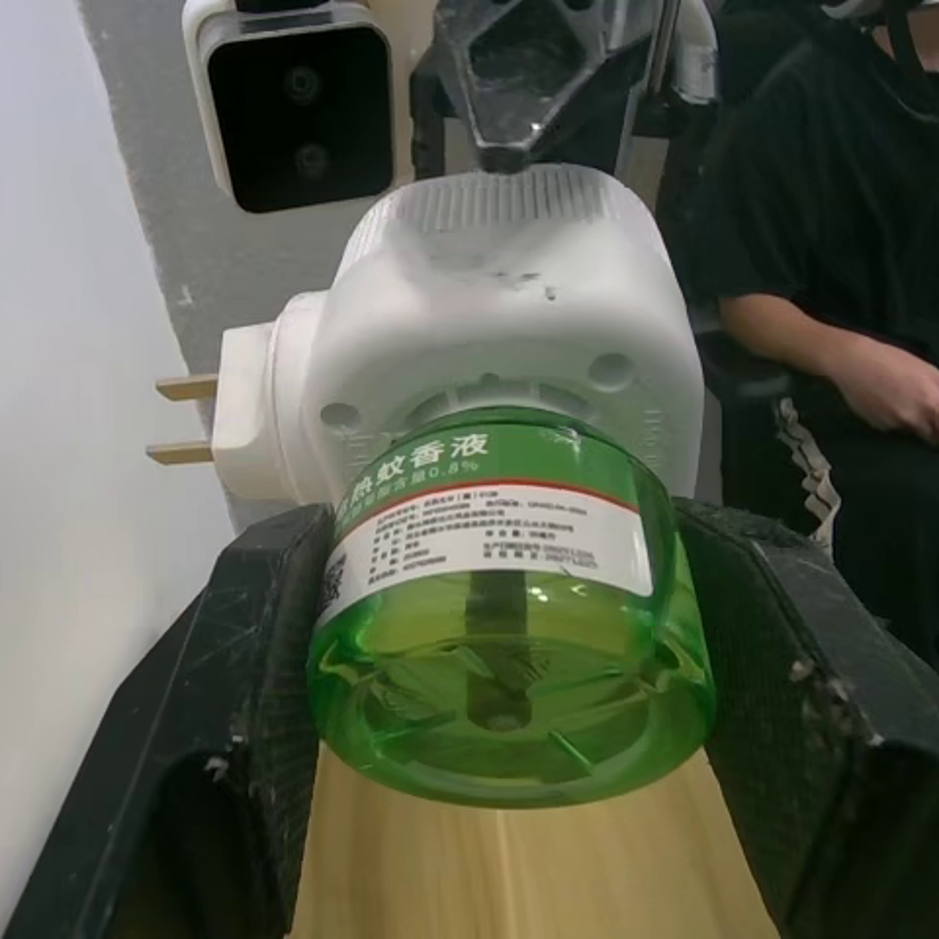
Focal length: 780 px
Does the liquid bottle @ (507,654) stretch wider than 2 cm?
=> yes
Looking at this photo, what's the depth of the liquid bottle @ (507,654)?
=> 6.8 cm
